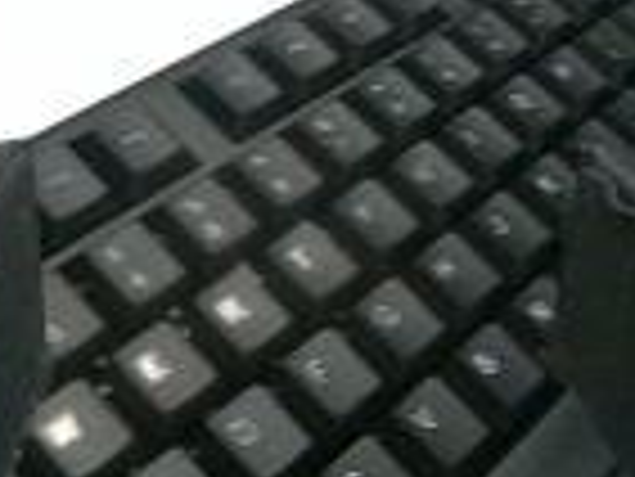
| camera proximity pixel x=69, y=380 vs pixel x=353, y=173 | pixel x=69, y=380 |
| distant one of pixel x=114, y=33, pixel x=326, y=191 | pixel x=114, y=33 |
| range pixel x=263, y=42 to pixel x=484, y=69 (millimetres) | 55 |
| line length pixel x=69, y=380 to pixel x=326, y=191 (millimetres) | 68 |
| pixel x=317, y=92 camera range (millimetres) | 217 |
